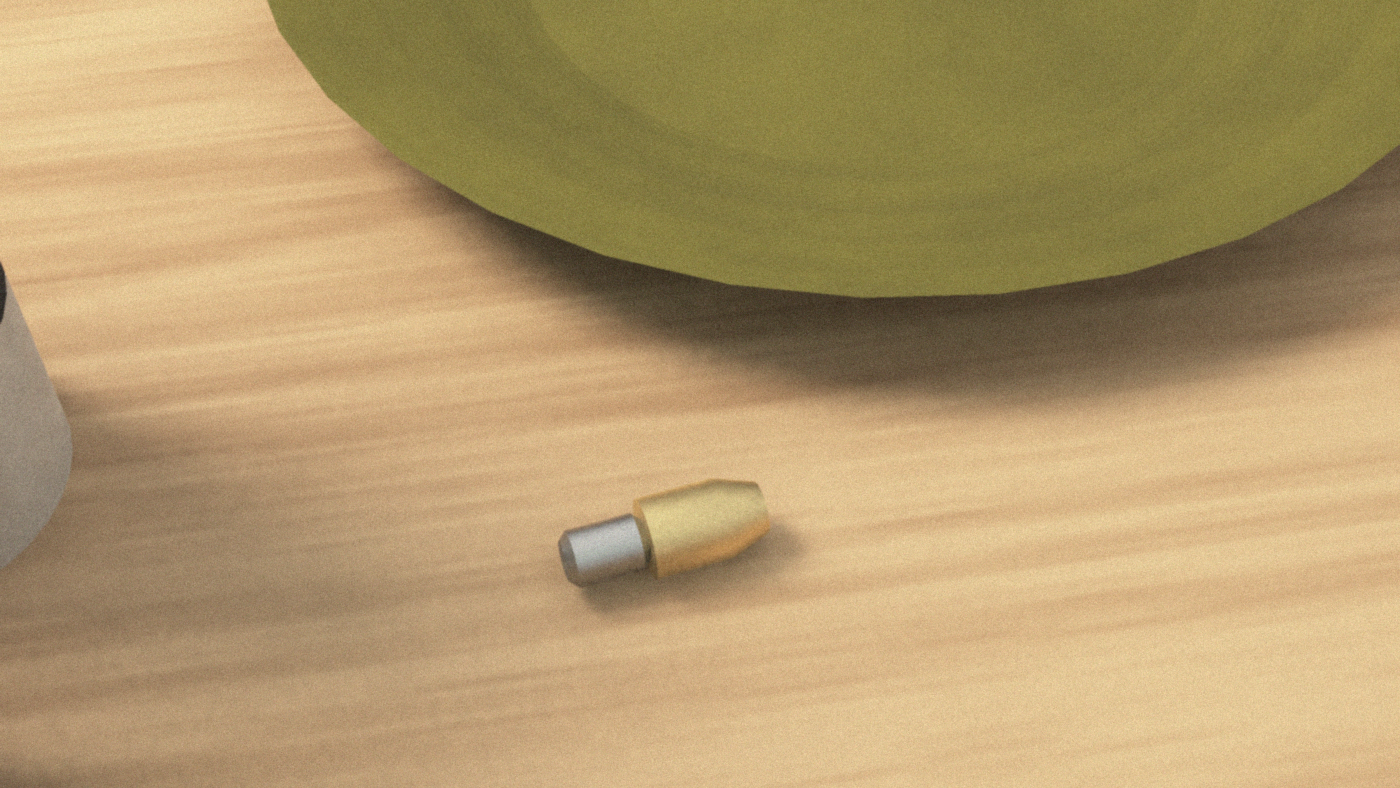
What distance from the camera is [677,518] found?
0.989 feet

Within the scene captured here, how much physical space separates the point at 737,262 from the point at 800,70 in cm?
7.9

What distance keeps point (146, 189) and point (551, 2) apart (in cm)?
9.6

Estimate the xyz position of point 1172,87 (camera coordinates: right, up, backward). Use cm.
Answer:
(9.7, 6.3, -38.1)

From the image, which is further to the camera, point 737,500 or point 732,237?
point 732,237

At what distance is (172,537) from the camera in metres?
0.317

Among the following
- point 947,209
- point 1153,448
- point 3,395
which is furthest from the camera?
point 947,209

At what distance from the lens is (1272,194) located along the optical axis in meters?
0.335

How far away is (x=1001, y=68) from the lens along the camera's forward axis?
1.275 feet

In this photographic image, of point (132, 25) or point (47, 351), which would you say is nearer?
point (47, 351)

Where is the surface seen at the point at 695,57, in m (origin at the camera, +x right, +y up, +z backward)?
(-0.001, 0.071, -0.392)

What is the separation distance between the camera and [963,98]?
0.383 metres

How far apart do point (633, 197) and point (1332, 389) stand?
132mm

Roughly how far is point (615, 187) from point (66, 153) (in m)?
0.118

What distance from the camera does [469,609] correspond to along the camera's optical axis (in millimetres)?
307

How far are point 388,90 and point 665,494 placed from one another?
0.355 ft

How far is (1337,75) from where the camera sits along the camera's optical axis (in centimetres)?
36.7

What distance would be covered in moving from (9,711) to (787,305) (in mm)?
153

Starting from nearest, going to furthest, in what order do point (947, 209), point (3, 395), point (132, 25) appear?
point (3, 395), point (947, 209), point (132, 25)

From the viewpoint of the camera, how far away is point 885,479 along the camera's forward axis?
323 mm

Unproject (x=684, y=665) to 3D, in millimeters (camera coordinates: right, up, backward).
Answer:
(-2, -44, -299)

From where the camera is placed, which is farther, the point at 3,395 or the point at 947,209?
the point at 947,209

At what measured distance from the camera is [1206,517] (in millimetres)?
317
